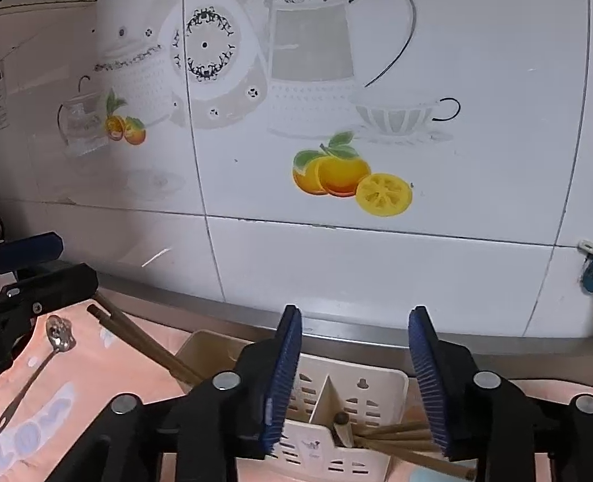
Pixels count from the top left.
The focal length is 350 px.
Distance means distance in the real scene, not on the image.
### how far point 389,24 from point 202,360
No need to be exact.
33cm

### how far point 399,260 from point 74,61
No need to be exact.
42cm

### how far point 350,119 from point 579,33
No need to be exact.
19cm

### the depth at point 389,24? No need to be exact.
21cm

